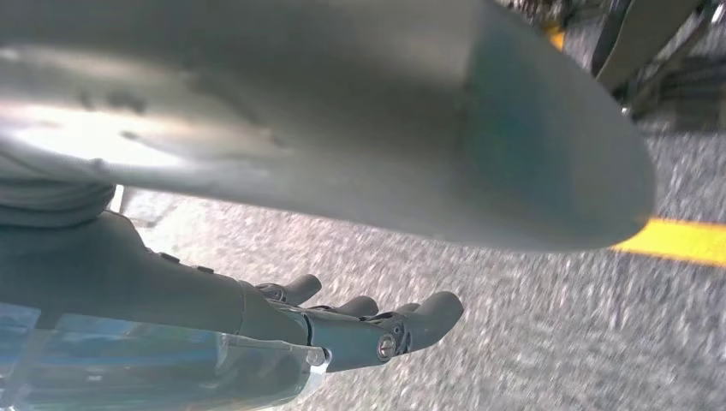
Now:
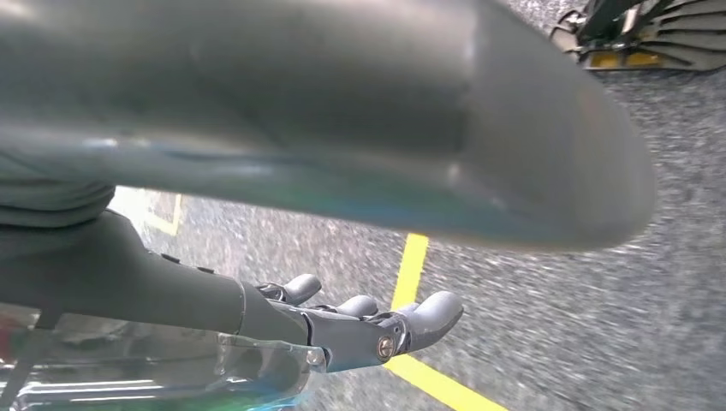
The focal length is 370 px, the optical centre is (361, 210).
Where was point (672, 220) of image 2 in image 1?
[676, 300]
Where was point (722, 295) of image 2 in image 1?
out of view
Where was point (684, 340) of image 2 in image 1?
out of view
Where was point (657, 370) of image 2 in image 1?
out of view
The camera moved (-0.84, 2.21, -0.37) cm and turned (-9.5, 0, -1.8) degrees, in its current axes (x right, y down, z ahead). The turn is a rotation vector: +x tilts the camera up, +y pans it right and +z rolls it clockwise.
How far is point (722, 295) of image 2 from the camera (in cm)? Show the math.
In image 1: out of view, so can't triangulate
Depth by eye ≈ 27.4 cm
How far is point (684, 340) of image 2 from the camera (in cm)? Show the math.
In image 1: out of view, so can't triangulate
Depth by eye ≈ 28.6 cm
